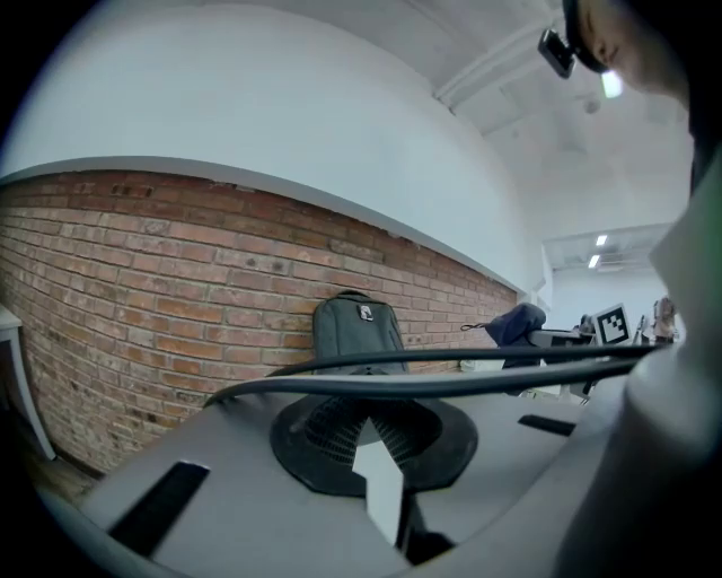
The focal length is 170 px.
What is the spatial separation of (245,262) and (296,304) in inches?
8.34

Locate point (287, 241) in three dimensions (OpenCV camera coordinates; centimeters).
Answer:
(-25.0, -15.6, 53.5)

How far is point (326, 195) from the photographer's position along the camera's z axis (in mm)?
477

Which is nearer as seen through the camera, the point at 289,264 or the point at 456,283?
the point at 289,264

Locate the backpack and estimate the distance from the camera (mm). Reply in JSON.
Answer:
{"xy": [359, 333], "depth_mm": 465}

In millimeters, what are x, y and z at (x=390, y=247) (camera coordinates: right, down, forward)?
(131, -176, 739)

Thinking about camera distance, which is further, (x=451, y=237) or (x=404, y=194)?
(x=451, y=237)

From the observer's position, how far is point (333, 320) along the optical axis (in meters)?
0.466

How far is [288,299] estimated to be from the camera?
53.2 cm

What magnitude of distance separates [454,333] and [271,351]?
978 mm

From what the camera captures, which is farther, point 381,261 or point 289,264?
point 381,261

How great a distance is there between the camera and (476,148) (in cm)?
101.6

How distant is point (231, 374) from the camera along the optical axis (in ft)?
1.406

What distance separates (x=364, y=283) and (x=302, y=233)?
0.301m

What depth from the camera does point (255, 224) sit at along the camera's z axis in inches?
19.09

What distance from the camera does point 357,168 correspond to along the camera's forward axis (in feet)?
1.597

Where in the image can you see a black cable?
(451, 355)

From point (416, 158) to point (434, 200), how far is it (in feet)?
0.672

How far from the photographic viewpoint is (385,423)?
0.277 ft
